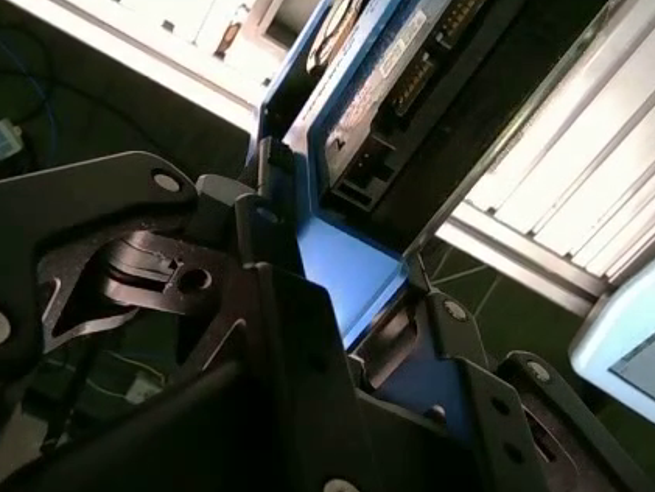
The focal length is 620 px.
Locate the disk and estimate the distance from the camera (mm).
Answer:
(405, 41), 131 mm

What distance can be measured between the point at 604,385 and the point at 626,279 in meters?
0.091

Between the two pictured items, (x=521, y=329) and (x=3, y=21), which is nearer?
(x=3, y=21)

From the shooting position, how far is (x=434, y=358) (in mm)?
114

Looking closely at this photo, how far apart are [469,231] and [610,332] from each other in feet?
0.452

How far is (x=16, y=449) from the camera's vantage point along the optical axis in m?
0.067

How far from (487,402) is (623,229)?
45.4 cm

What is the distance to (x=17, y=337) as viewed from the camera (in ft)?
0.220

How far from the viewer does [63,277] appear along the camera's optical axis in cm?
9.0

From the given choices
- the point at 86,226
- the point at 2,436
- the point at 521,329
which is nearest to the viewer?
the point at 2,436

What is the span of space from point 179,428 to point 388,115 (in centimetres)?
8.2

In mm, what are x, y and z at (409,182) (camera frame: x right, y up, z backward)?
(17, 13, -134)

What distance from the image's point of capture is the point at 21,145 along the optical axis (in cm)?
130.2

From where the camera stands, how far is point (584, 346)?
517 millimetres

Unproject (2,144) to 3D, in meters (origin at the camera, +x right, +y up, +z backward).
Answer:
(-0.716, 0.225, -1.292)

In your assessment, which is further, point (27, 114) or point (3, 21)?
point (27, 114)

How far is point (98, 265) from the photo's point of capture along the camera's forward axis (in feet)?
0.337

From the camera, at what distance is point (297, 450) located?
0.070 metres
